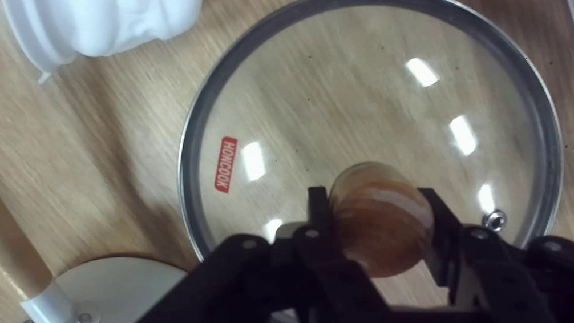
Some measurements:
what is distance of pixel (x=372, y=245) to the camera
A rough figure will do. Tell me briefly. Approximately 14 cm.
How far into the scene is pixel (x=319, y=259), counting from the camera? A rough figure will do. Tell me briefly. Roughly 11 cm.
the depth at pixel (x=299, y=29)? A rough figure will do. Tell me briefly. Depth: 22 cm.
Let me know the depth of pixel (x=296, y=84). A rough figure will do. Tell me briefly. It's roughly 23 cm from the lens.
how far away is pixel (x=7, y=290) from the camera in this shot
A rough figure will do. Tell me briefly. 23 cm, roughly.
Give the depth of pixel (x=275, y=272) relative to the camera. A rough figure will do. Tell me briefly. Pixel (x=275, y=272) sits about 12 cm away.
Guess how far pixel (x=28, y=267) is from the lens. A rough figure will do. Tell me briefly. 23 cm or so.
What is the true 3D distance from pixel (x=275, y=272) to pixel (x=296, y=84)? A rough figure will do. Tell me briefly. The distance is about 13 cm.
